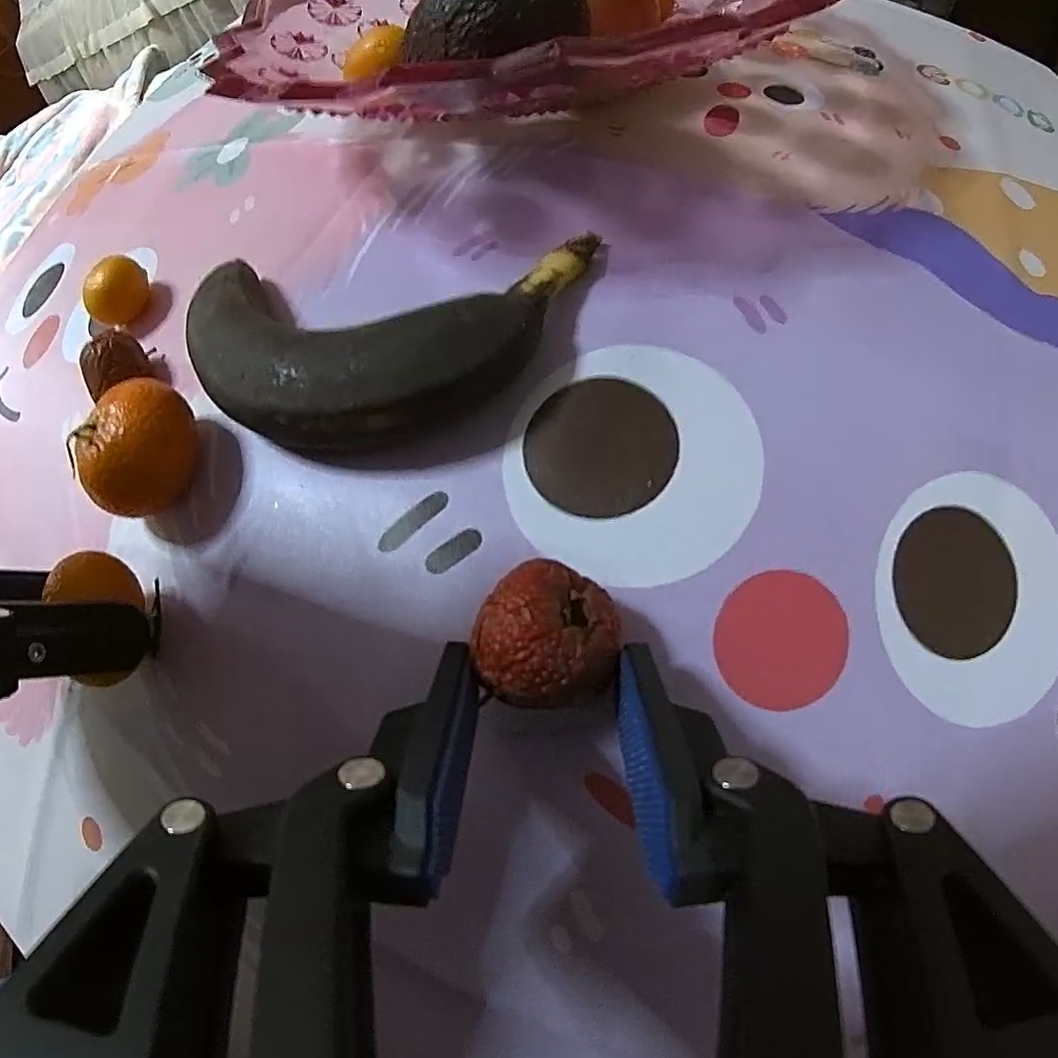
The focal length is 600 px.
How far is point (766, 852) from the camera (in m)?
0.06
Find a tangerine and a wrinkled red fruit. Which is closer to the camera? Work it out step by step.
Tangerine: pixel (138, 448), depth ≈ 14.5 cm
Wrinkled red fruit: pixel (546, 634), depth ≈ 11.4 cm
Depths: 11.4 < 14.5
Answer: wrinkled red fruit
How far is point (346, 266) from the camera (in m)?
0.19
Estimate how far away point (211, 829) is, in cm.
6.4
